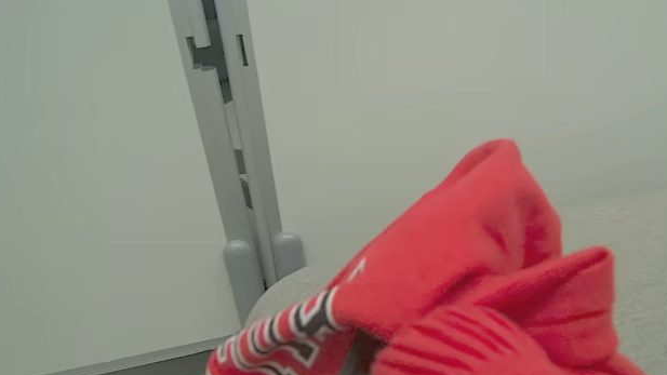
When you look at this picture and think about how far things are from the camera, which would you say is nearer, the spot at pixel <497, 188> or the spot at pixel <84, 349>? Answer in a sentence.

The nearer one is the spot at pixel <497, 188>.

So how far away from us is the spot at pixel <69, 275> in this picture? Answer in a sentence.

The camera is 0.734 m from the spot at pixel <69, 275>.

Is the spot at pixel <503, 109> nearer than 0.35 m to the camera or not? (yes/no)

No.

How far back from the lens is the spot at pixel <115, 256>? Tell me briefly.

Around 0.738 m.

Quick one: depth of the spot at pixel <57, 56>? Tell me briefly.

About 0.645 m.

